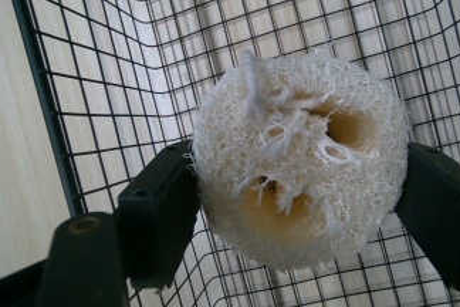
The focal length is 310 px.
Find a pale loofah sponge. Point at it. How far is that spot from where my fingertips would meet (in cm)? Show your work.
Where the fingertips would meet: pixel (290, 154), depth ≈ 11.2 cm
Pale loofah sponge: pixel (301, 135), depth ≈ 6.7 cm
Forward = object depth - fingertip depth = 6.7 - 11.2 = -4.5 cm
Right of the fingertips ≈ -0.1 cm
Down from the fingertips ≈ -0.7 cm
Distance = sqrt(forward^2 + right^2 + down^2) = sqrt((-4.5)^2 + (-0.1)^2 + (-0.7)^2) = 4.6 cm
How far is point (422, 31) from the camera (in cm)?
15.2
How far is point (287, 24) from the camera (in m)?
0.16
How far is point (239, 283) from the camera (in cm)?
17.3
